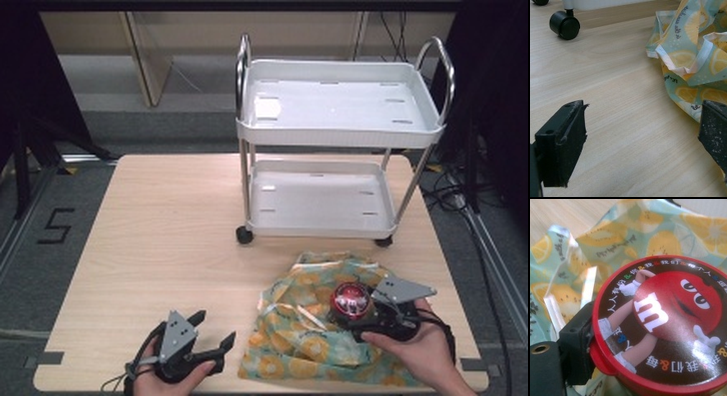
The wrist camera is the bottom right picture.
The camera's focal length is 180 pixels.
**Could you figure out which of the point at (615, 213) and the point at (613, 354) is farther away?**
The point at (615, 213)

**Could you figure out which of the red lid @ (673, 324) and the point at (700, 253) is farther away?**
The point at (700, 253)

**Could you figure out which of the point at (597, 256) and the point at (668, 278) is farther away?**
The point at (597, 256)

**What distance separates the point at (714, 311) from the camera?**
~7.2 centimeters

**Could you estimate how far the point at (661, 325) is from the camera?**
~7.0 centimeters

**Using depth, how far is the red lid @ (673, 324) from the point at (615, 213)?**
~12.3 centimeters

